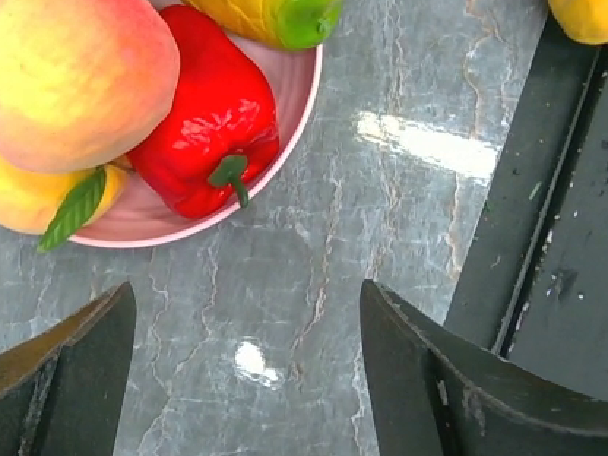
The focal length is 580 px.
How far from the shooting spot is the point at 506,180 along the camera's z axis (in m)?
0.325

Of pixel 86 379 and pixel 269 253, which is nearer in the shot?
pixel 86 379

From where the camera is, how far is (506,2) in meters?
0.313

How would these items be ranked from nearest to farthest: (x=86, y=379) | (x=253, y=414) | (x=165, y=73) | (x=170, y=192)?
(x=86, y=379)
(x=165, y=73)
(x=170, y=192)
(x=253, y=414)

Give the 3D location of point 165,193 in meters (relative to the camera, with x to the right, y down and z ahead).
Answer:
(-0.062, -0.015, 0.250)

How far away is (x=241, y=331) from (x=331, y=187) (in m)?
0.090

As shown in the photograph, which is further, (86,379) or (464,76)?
(464,76)

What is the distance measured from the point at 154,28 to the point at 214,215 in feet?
0.352

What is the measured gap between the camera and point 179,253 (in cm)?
30.7

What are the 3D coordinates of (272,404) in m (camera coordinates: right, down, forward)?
(-0.017, 0.093, 0.303)

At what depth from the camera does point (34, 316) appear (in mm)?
305

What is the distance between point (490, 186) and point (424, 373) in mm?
246

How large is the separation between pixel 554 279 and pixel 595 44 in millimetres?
128

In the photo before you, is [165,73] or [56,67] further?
[165,73]

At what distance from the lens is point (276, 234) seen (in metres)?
0.307

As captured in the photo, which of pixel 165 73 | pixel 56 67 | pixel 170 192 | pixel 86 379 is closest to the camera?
pixel 86 379

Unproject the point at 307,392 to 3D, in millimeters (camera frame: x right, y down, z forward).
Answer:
(1, 87, 303)

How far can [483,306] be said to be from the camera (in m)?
0.316

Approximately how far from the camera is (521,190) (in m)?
0.325

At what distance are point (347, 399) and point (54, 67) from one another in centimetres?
21.7

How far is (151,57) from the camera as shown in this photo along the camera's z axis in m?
0.188

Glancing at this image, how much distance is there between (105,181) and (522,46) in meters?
0.226

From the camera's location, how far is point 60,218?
232mm
